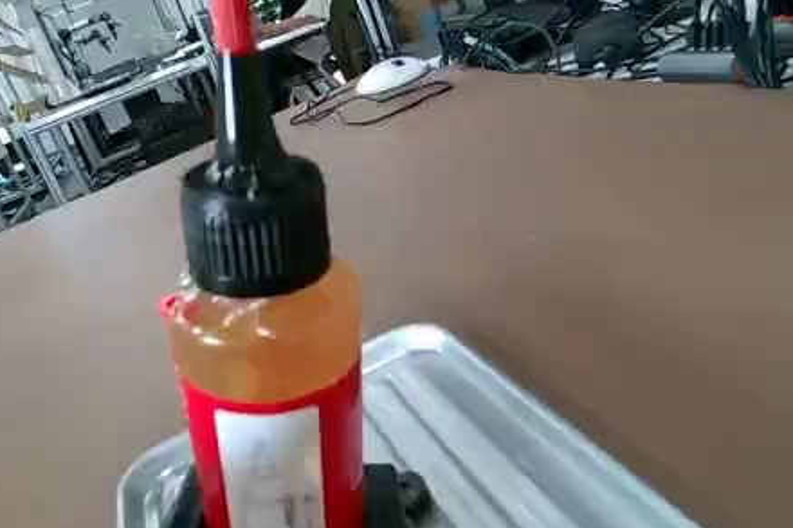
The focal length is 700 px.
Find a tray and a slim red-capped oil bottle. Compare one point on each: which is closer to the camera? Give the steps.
Tray: pixel (519, 483), depth ≈ 28.4 cm
Slim red-capped oil bottle: pixel (267, 318), depth ≈ 10.4 cm
Compare the depths: 10.4 < 28.4
Closer: slim red-capped oil bottle
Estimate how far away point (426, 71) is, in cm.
121.9
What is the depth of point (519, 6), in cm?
117.8
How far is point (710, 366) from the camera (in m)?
0.31
